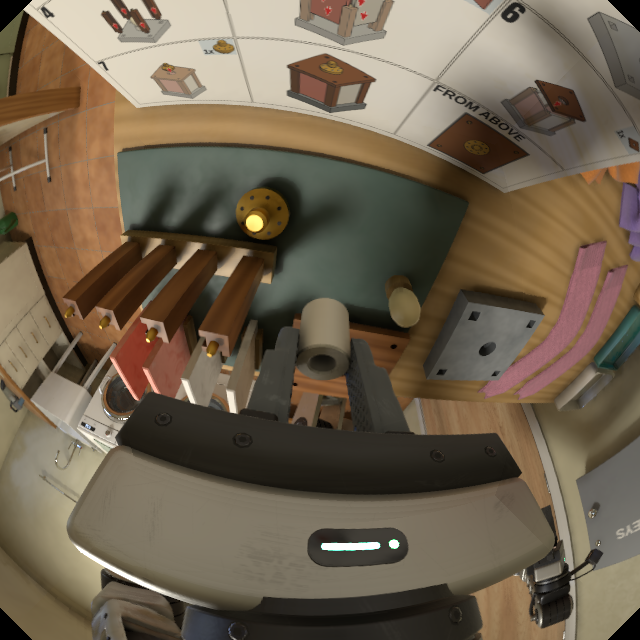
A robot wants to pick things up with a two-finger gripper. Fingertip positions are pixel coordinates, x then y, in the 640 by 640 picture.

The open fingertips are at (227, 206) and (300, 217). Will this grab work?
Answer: Yes

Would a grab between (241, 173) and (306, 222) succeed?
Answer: No

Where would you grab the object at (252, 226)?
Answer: [[234, 190], [291, 235]]

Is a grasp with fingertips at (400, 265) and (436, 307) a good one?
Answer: No

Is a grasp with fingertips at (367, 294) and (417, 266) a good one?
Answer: No

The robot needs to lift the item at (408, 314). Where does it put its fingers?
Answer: [[379, 308], [425, 293]]

